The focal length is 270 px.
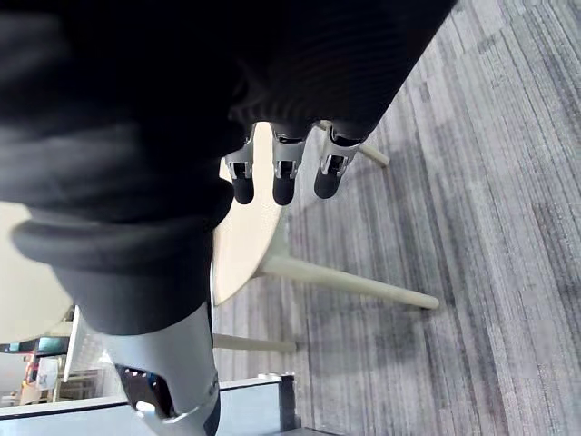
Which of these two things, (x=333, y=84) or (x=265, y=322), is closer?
(x=333, y=84)

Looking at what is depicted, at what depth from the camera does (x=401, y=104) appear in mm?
661

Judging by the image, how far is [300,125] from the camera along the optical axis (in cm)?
8.2

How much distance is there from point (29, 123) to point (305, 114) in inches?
2.16

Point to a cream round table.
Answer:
(246, 246)

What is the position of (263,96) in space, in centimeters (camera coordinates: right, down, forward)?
(-0.4, -2.9, 6.0)

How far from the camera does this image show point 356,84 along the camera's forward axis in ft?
0.211

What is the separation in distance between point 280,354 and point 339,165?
802 millimetres

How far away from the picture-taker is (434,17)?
5.4 cm

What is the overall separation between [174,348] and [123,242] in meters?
0.034

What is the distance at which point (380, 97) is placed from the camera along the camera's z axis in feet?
0.238

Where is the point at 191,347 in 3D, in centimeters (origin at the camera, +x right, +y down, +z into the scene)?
(-2.4, 3.1, 7.1)

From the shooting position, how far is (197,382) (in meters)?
0.076

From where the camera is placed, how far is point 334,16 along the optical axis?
0.150ft

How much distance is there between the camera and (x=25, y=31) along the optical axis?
34mm

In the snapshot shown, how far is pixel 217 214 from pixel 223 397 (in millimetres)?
702

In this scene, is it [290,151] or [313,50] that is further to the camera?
[290,151]

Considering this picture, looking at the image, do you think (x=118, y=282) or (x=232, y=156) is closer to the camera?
(x=118, y=282)
